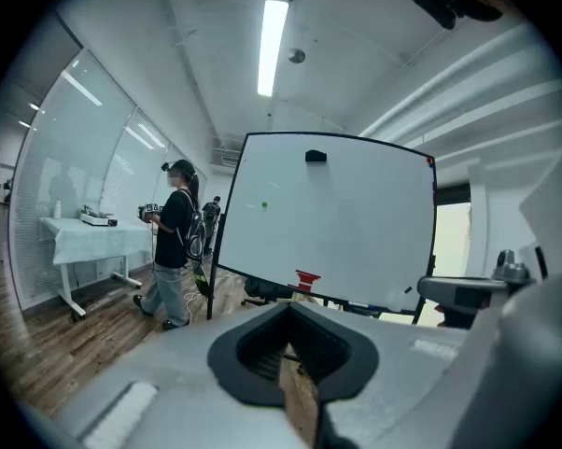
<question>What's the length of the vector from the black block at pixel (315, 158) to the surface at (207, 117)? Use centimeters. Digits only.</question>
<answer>337.8</answer>
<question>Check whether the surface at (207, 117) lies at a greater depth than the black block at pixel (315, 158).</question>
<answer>Yes</answer>
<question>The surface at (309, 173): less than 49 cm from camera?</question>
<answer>No</answer>
